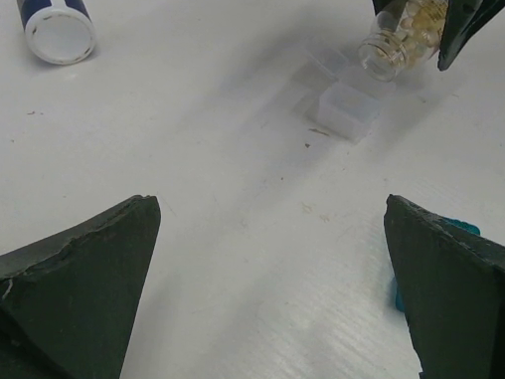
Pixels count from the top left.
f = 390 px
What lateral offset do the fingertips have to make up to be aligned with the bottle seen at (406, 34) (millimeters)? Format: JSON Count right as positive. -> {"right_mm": 96}
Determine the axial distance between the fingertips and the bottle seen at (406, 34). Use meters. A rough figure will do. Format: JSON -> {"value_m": 0.17}
